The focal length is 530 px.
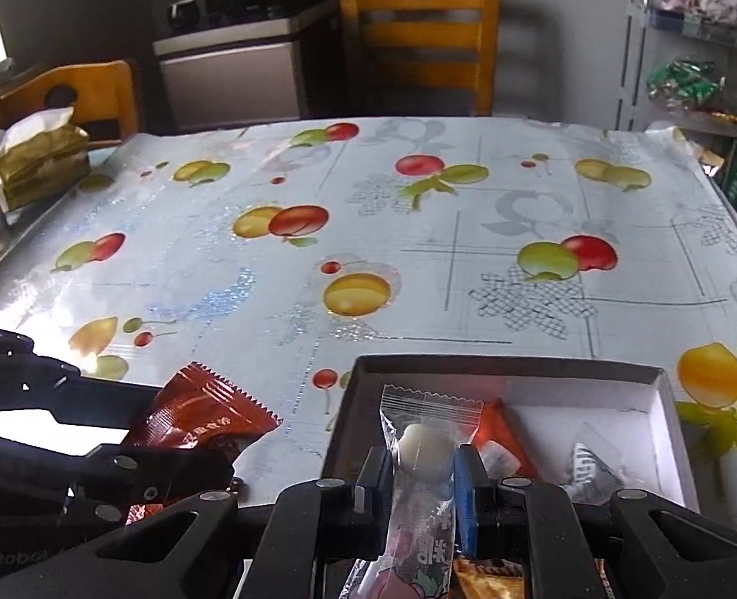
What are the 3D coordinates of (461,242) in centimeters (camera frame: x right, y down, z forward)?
(8.4, -5.2, 47.0)

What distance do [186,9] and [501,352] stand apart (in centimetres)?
133.2

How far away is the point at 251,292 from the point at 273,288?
2.1 cm

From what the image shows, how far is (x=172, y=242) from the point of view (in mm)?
533

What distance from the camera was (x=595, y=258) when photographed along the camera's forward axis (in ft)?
1.409

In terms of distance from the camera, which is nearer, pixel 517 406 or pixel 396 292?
pixel 517 406

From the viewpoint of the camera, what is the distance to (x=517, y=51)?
4.444 feet

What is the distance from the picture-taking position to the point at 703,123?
113.9 cm

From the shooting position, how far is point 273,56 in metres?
1.175

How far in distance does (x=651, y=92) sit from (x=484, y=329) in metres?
1.209

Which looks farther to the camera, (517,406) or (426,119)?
(426,119)

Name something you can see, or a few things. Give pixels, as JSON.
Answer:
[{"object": "clear lollipop wrapper", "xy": [425, 471]}, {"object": "small clear packet", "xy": [588, 460]}]

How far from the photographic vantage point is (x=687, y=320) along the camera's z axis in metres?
0.358

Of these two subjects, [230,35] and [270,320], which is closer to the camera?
[270,320]

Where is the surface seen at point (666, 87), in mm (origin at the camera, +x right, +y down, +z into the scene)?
(780, -588, 1171)

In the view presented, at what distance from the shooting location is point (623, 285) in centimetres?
39.9

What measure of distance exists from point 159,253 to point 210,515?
1.597 feet

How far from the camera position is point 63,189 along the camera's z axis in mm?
685
